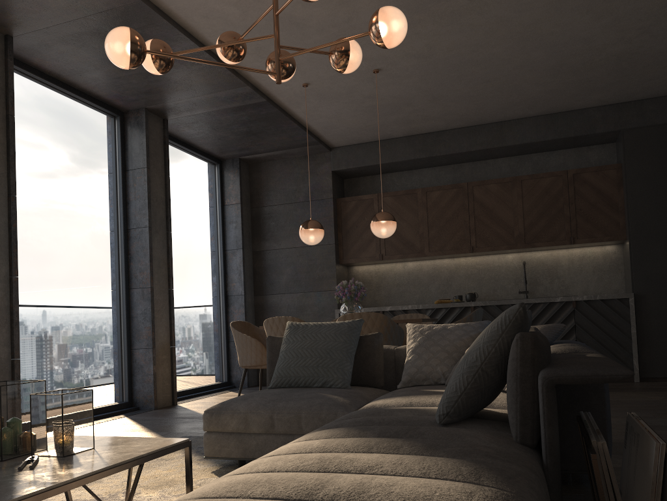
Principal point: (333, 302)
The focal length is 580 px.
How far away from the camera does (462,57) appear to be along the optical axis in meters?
5.07

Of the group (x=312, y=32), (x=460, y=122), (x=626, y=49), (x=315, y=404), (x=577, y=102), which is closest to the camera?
(x=315, y=404)

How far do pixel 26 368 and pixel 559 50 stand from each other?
5.23 m

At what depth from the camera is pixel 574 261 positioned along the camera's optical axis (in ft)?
22.7

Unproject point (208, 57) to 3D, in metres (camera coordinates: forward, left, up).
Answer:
(4.76, 1.04, 2.04)

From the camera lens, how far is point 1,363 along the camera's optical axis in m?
4.10

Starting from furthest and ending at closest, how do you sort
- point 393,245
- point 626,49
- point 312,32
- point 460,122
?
point 393,245, point 460,122, point 626,49, point 312,32

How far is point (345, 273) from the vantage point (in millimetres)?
7769

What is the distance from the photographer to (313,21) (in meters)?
4.37

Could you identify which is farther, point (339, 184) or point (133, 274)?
point (339, 184)

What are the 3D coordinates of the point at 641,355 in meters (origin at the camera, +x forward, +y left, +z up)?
(6.19, -3.31, -0.56)

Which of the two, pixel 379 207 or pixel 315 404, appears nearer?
pixel 315 404

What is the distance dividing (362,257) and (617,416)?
156 inches

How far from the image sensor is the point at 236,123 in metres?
6.31

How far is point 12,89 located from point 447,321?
488 cm

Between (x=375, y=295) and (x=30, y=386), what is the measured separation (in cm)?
588

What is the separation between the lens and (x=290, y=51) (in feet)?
15.8

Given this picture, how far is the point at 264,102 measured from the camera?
5770 mm

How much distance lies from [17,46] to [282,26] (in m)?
2.06

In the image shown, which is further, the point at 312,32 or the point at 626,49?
the point at 626,49

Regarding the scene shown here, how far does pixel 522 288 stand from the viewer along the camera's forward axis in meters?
7.10

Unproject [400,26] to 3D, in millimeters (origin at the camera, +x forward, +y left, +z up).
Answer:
(2750, -319, 1322)

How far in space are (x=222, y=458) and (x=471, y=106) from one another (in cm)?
484
